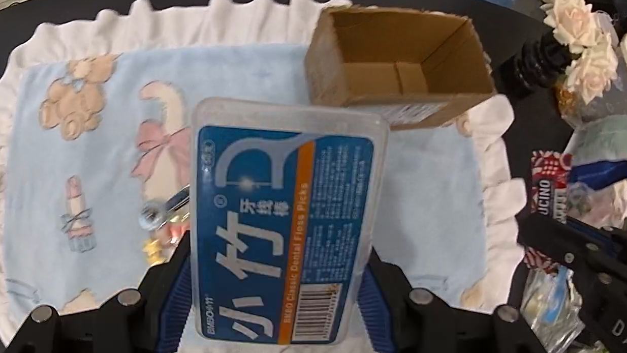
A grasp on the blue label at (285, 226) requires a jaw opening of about 0.047 m.
